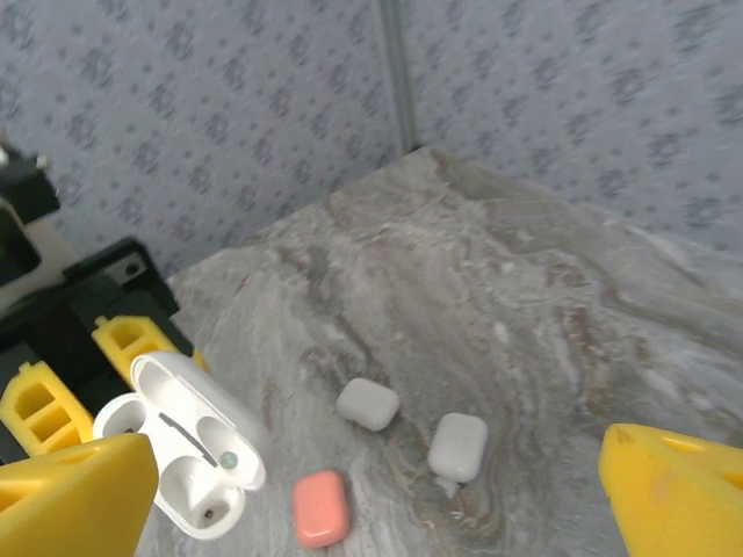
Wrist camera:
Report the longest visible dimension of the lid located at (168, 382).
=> 56 millimeters
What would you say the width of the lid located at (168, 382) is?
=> 20 millimeters
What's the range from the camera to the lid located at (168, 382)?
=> 149 millimeters
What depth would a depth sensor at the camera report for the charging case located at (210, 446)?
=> 147 millimeters
